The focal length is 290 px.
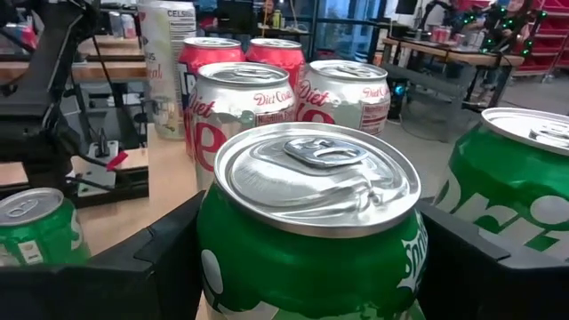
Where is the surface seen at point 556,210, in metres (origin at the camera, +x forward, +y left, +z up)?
(0.101, -0.097, -0.019)

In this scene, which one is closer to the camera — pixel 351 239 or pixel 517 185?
pixel 351 239

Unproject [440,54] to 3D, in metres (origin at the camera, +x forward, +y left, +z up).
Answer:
(2.639, -1.448, 0.936)

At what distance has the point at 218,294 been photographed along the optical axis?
0.066m

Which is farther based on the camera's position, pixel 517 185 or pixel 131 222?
pixel 131 222

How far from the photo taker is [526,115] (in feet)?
0.435

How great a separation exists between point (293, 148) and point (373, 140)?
0.026m

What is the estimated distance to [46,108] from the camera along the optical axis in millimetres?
385

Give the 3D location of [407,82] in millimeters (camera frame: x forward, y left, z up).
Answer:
(3147, -1360, 810)

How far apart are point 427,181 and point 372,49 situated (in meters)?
3.354

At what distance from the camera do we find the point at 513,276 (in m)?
0.055

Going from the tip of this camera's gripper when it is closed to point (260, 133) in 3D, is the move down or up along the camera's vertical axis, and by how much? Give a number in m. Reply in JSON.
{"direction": "up", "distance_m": 0.026}

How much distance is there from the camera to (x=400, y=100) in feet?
10.469

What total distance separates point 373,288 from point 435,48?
3151 mm

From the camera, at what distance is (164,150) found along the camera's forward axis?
13.14 inches

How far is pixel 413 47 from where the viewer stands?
2.951 metres

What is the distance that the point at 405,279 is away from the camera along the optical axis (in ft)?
0.215

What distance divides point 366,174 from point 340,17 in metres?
5.209

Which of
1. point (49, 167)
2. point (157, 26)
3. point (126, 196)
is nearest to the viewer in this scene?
point (157, 26)

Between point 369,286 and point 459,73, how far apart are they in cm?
349.8

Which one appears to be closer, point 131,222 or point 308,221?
point 308,221

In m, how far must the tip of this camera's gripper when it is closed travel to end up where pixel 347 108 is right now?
0.095

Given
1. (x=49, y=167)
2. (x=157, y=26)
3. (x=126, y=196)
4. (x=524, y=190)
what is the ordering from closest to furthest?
(x=524, y=190) < (x=157, y=26) < (x=49, y=167) < (x=126, y=196)

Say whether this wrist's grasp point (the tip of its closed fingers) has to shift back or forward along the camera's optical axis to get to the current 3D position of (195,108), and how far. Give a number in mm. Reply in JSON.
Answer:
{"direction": "forward", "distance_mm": 55}

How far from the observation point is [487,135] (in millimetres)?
122

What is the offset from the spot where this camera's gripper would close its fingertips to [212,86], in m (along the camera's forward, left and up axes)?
(0.049, 0.050, 0.057)
